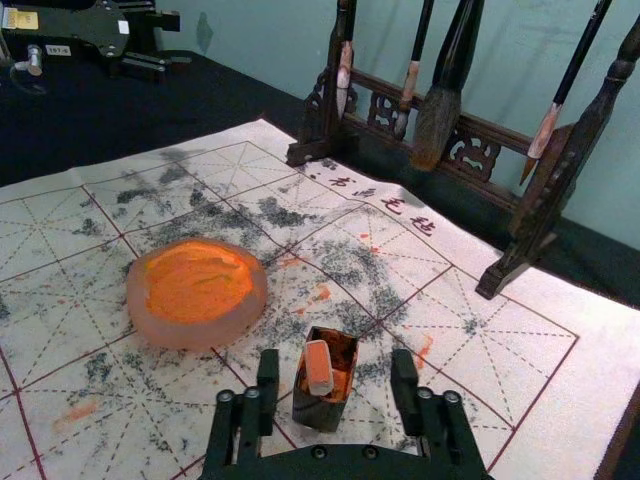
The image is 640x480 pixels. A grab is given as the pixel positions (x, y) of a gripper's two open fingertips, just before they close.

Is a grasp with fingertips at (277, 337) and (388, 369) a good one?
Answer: Yes

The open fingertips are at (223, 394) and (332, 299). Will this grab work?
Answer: No

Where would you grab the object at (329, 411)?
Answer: [[278, 362], [374, 384]]

